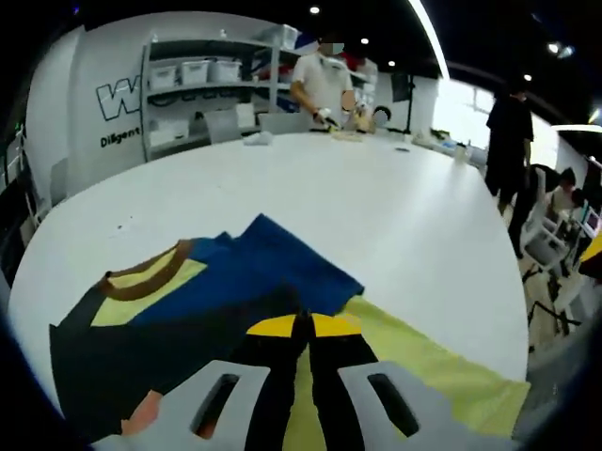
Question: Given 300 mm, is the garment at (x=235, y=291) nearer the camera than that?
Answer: Yes.

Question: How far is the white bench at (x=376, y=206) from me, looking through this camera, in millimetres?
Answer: 347 mm.

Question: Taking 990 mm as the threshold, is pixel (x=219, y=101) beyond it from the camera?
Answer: Yes.

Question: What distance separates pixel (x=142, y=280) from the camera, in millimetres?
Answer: 156 mm.

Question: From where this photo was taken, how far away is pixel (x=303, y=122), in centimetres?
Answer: 133.0 cm.

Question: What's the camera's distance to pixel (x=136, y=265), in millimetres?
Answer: 176 mm.

